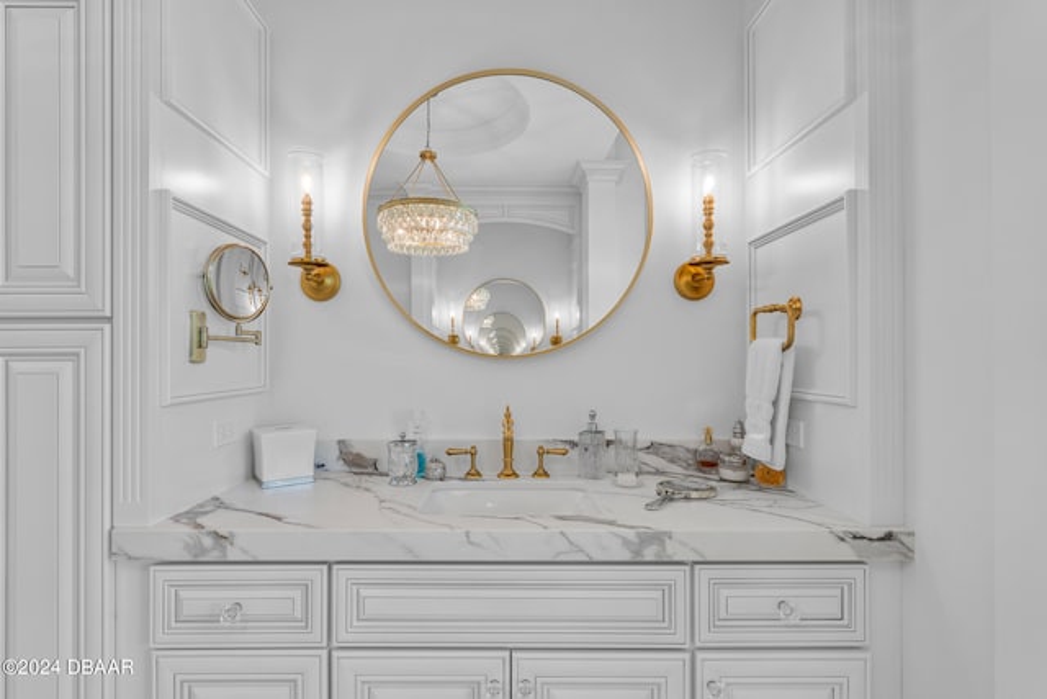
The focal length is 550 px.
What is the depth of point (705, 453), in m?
1.872
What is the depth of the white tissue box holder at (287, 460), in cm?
171.9
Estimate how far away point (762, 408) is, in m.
1.592
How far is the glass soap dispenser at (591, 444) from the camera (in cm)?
185.1
